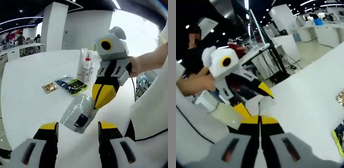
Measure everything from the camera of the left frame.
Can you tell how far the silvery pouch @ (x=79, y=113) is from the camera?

101 mm

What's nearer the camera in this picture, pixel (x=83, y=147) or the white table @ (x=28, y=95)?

pixel (x=83, y=147)

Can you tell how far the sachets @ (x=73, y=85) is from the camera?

377 mm

